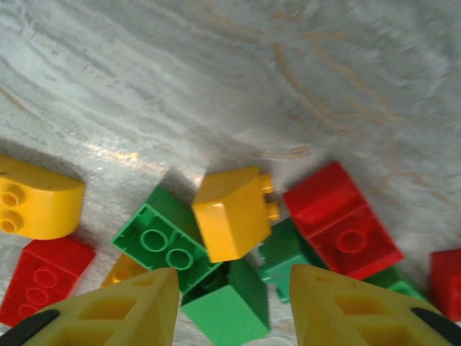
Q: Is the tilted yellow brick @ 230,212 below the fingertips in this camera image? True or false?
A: False.
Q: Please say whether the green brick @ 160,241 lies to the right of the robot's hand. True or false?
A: false
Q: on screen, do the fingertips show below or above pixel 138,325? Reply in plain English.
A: In the photo, the fingertips are above pixel 138,325.
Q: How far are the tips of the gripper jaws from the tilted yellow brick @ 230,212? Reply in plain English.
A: From the fingertips, the distance to the tilted yellow brick @ 230,212 comes to 3.3 centimeters.
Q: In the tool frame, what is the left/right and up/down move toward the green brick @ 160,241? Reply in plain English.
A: To line the gripper up with the green brick @ 160,241 in its own frame, it should move 3.7 centimeters to the left and 2.1 centimeters down.
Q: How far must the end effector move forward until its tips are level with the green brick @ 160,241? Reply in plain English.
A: The approach depth from the fingertips to the green brick @ 160,241 is about 4.6 centimeters.
